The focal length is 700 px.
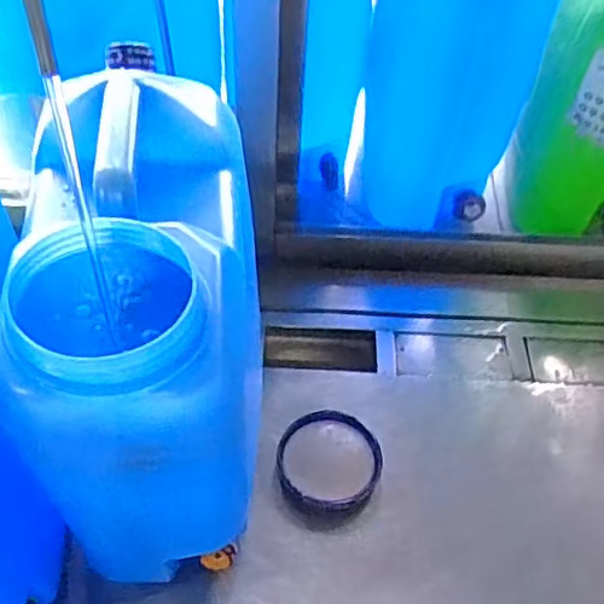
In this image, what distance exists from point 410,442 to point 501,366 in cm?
16.6

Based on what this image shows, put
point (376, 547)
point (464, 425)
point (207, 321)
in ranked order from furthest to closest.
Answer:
point (464, 425) > point (376, 547) > point (207, 321)

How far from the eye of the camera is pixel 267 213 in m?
0.899

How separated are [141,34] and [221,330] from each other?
516 mm

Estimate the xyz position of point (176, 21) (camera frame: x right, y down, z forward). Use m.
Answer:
(-0.143, -0.312, 0.856)

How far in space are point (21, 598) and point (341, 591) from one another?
1.052 feet

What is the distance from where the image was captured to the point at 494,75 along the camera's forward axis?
842 millimetres

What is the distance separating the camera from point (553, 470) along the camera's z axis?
2.731 ft

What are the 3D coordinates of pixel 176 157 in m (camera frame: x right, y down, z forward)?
(-0.098, -0.108, 0.570)

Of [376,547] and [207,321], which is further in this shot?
[376,547]

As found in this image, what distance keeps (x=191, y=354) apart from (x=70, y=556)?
40.2 cm

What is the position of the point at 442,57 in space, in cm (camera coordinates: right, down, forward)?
(15.4, -26.1, 82.3)

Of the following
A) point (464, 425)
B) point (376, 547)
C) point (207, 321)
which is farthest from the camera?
point (464, 425)

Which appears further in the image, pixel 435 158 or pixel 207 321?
pixel 435 158

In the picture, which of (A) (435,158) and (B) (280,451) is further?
(A) (435,158)

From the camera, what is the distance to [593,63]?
83.9cm

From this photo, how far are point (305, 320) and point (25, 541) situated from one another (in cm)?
47.7

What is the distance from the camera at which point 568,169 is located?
3.114 feet

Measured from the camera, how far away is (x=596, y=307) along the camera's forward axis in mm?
980

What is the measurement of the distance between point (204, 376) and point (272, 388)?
1.401 feet

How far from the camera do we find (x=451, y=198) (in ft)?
3.283

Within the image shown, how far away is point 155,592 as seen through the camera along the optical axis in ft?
2.311

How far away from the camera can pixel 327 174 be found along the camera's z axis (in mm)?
1038
